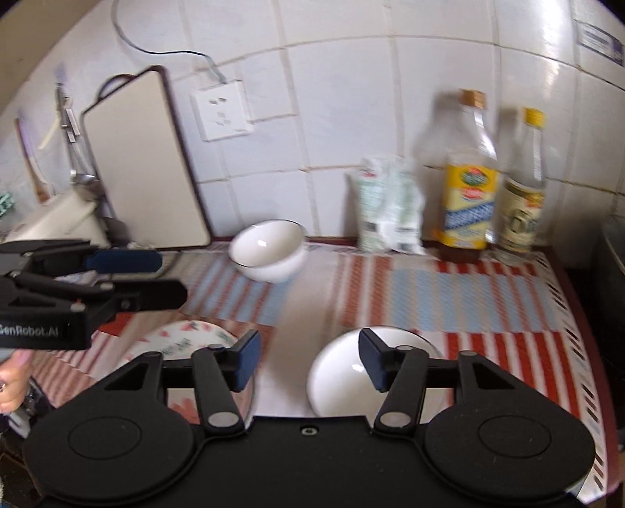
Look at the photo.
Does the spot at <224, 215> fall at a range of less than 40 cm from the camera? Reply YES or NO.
NO
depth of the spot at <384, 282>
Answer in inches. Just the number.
16.4
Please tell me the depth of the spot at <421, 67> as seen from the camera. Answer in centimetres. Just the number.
30.5
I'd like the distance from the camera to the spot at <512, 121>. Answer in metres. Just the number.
0.311
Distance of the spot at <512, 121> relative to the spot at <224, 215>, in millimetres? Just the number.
544
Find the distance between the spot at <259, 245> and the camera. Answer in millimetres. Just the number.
477
